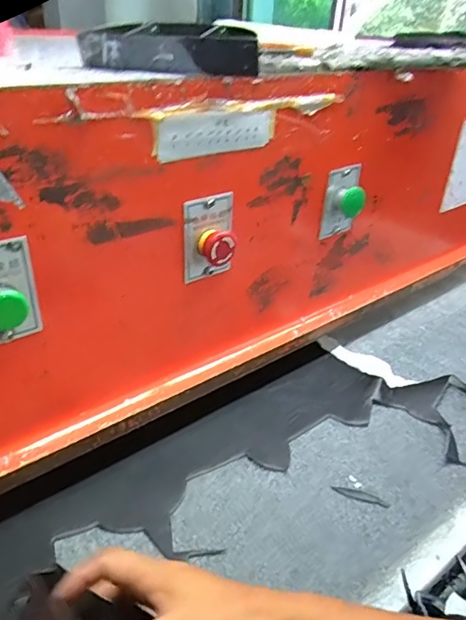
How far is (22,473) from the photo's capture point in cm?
47.9

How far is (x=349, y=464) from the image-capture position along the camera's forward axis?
1.925 ft

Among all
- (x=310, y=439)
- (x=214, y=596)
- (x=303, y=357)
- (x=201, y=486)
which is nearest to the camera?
(x=214, y=596)

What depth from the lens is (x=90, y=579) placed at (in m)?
0.33

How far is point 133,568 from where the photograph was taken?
335mm

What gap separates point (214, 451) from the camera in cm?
58.3

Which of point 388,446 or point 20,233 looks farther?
point 388,446

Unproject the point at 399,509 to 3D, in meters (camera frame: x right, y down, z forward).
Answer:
(0.179, 0.214, 0.533)

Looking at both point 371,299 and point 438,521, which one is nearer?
point 438,521

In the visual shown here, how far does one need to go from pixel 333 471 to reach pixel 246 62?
1.441 feet

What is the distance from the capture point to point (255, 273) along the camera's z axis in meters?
0.59

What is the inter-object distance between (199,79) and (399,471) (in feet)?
1.55

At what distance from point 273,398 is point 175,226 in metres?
0.30

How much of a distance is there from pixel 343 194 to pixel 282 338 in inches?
7.95

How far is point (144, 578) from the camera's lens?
0.33 metres

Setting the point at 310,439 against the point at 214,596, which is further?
the point at 310,439

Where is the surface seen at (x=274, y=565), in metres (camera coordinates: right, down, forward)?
(0.039, 0.245, 0.475)

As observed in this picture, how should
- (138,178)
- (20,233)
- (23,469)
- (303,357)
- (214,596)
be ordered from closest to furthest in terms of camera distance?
(214,596), (20,233), (138,178), (23,469), (303,357)

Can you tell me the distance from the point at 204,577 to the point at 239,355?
317mm

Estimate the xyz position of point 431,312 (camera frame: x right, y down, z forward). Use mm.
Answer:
(351, 4, 877)

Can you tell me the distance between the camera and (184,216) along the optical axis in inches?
19.38

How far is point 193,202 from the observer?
49.0cm

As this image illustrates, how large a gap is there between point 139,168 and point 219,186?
0.10m
